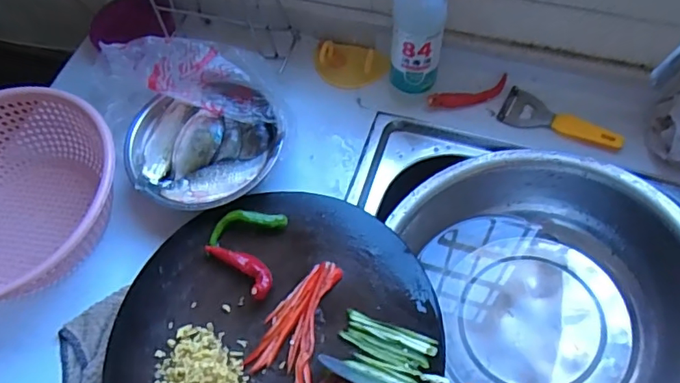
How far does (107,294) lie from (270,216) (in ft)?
0.710

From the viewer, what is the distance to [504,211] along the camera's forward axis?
68.9 centimetres

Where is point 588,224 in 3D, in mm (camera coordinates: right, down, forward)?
(309, 40, 643)

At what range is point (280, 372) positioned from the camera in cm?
51.5

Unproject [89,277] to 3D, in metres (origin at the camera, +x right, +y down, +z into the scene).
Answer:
(-0.295, 0.101, 0.618)

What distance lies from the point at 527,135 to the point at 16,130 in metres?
0.655

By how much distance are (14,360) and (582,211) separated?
0.680 m

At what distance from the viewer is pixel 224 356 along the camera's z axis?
0.521 m

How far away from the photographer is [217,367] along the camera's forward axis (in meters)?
0.512

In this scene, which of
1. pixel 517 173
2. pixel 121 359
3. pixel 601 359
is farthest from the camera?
pixel 517 173

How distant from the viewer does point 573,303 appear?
2.064 ft

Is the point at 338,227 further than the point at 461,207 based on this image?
No

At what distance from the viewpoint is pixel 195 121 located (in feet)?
2.073

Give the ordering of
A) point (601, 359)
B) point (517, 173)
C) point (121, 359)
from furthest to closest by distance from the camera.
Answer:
point (517, 173) → point (601, 359) → point (121, 359)

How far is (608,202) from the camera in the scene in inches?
24.14

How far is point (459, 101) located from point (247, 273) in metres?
0.349

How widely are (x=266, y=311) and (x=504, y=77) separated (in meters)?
0.427

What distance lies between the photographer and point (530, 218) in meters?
0.681

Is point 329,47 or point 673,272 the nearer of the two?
point 673,272

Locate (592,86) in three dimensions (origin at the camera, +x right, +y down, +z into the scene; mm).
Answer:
(320, -133, 649)

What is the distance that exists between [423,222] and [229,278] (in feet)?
0.839

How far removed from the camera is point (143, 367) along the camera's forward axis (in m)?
0.519

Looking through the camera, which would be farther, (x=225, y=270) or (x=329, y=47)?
(x=329, y=47)
